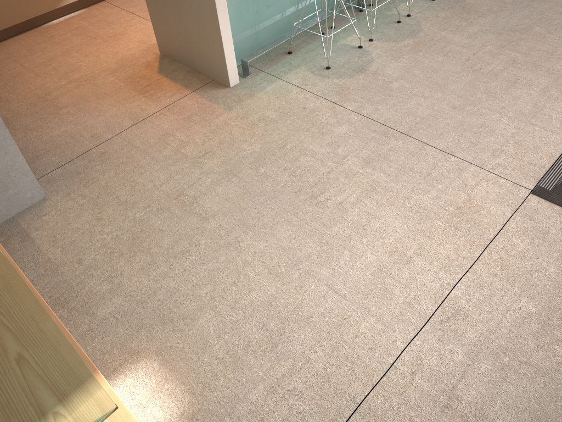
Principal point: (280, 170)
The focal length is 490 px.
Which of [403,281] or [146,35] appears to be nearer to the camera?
[403,281]

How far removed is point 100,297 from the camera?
2022 mm

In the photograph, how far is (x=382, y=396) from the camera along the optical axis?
1628mm

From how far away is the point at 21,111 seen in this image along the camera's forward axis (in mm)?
3153

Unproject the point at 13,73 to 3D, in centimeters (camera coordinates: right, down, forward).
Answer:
(-195, -71, 355)

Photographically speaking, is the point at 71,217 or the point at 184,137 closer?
the point at 71,217

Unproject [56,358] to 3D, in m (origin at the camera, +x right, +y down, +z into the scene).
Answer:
(-0.57, 0.48, 1.23)

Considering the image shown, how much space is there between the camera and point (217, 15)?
2826mm

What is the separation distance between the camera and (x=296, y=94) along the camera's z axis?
3.03 meters

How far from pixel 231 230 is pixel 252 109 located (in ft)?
3.17

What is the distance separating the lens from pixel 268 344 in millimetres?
1804

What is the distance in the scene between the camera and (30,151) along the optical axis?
111 inches

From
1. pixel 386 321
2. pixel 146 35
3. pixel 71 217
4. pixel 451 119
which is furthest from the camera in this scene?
pixel 146 35

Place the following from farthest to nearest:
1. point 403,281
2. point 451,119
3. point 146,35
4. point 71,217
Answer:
point 146,35, point 451,119, point 71,217, point 403,281

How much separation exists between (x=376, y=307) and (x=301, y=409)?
0.48 metres

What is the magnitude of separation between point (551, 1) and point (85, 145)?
138 inches

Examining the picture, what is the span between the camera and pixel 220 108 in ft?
9.79

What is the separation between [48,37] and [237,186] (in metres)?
2.54

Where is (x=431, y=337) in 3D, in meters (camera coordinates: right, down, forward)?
(0.55, 0.61, 1.77)

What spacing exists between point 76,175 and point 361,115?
162cm

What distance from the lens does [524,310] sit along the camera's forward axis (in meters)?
1.82

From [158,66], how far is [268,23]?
831mm

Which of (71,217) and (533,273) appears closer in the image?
(533,273)
